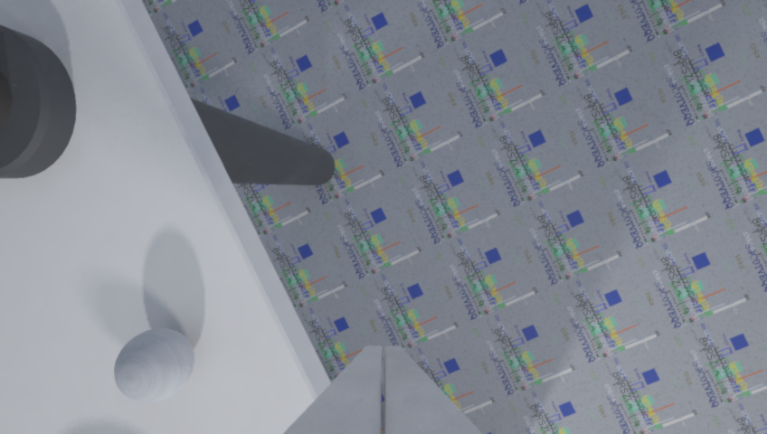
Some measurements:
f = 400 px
What is the up/down distance the TCP must travel in the tool frame to align with the ball located at (154, 365), in mm? Roughly is fine.
Answer: Down: 17 mm.
Which way should I jog the tool to line it up with the spot at (255, 275), left or right?
Answer: Left.
What forward distance along the gripper's axis separates the fingertips from the ball located at (154, 365), in mm? Roughly is fine.
Answer: 46 mm.
To line the hand up with the spot at (127, 74), how far left or right, and how far up or down, in mm? Roughly is fine.
Answer: Left: 153 mm and up: 147 mm.
Is the ball located at (154, 365) leftwards compared to the claw? Yes or no?
Answer: Yes.
If we only count the gripper's forward direction, how far is the spot at (295, 355) from the fingertips, in mm? Roughly is fine.
Answer: 76 mm.
